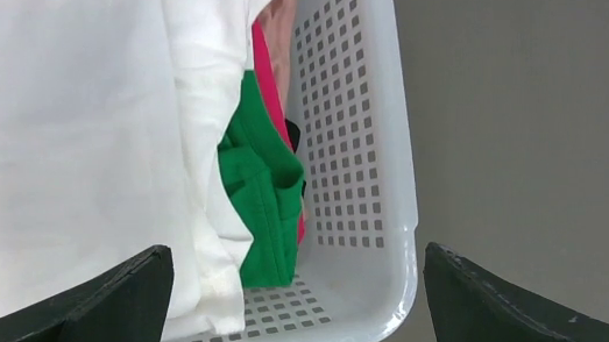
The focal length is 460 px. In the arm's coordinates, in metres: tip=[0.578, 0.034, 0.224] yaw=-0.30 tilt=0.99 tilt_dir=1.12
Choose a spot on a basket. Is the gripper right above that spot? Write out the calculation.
Basket: pixel (363, 150)
Where the gripper would land: (252, 251)
Offset right in the picture ~ 0.067 m
Offset up in the picture ~ 0.061 m
Picture right, in the arm's axes = (cos(yaw), sin(yaw)) = (cos(-0.30), sin(-0.30)) = (0.955, -0.296)
Picture up, in the arm's axes = (-sin(yaw), cos(yaw)) = (0.296, 0.955)
Move = offset right * picture right + offset up * picture up = 0.067 * (0.955, -0.296) + 0.061 * (0.296, 0.955) = (0.082, 0.038) m
Target = tip + move = (0.578, 0.034) + (0.082, 0.038) = (0.660, 0.072) m
Length of the move = sqrt(0.082**2 + 0.038**2) = 0.090 m
Lined up (within 0.02 m)? 0.090 >= 0.02, so no
